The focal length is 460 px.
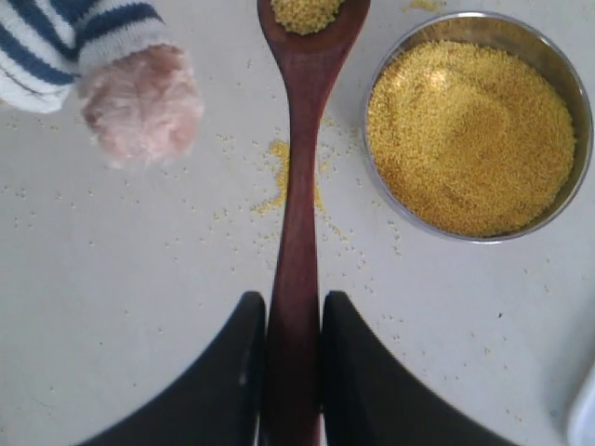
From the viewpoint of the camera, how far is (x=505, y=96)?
1.015ft

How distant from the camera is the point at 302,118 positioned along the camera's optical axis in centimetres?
11.5

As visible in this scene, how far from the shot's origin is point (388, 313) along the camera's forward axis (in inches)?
13.02

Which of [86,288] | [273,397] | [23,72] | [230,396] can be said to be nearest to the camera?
[230,396]

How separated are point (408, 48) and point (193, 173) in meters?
0.170

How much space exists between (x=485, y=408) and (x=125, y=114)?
30.7cm

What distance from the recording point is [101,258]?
12.83 inches

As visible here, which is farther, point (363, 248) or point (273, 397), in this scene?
point (363, 248)

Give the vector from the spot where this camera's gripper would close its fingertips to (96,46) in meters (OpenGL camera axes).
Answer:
(-0.084, 0.099, -0.077)

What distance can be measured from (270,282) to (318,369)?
0.754 feet

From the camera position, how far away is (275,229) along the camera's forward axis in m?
0.333

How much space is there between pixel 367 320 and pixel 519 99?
7.14 inches

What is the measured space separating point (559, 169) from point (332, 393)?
260 millimetres

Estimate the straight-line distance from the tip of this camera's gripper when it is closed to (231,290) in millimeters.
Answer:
214

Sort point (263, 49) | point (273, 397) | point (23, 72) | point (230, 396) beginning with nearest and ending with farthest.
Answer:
point (230, 396), point (273, 397), point (23, 72), point (263, 49)

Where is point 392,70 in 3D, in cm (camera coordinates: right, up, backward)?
(6.2, 8.5, -29.4)

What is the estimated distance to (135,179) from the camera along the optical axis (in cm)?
33.2

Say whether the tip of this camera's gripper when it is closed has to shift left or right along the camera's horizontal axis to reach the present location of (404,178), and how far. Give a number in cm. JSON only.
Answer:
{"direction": "right", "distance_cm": 6.9}

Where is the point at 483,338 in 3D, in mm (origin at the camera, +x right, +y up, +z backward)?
(135, -97, -332)

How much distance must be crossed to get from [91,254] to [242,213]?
10.9cm

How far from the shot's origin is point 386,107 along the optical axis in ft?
0.962

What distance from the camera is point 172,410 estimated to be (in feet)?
0.220

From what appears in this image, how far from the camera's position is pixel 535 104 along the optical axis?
0.299 metres

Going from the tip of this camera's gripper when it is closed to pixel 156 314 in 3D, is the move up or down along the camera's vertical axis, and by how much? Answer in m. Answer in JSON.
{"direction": "down", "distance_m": 0.046}

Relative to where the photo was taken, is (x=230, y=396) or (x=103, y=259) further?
(x=103, y=259)

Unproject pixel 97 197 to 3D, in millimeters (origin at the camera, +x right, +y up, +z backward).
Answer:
(-142, 4, -330)

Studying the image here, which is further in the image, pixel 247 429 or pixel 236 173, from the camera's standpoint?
pixel 236 173
